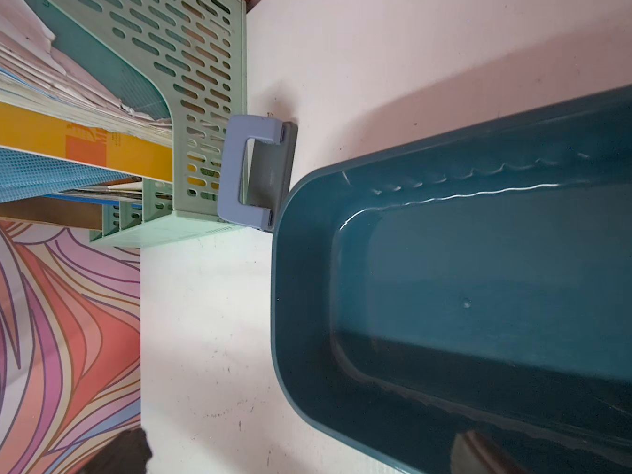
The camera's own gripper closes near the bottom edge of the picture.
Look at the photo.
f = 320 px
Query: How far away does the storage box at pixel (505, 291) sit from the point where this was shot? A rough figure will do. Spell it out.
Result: twenty centimetres
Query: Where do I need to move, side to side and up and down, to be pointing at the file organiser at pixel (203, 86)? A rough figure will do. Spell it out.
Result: left twelve centimetres, then up ten centimetres
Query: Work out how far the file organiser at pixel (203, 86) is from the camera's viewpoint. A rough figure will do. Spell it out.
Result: thirty-five centimetres
